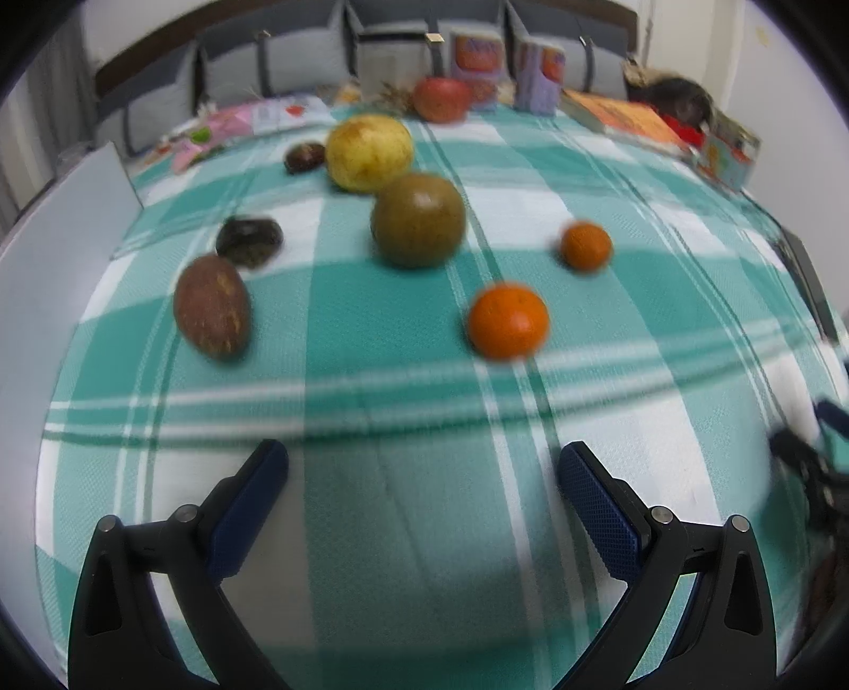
In reality, the large orange is 3.3 centimetres wide.
In the comparison between the brown oval fruit near <211, 307> and the red apple, the closer to the camera is the brown oval fruit.
Of the large orange and the yellow fruit near <369, 153>, the shallower in depth is the large orange.
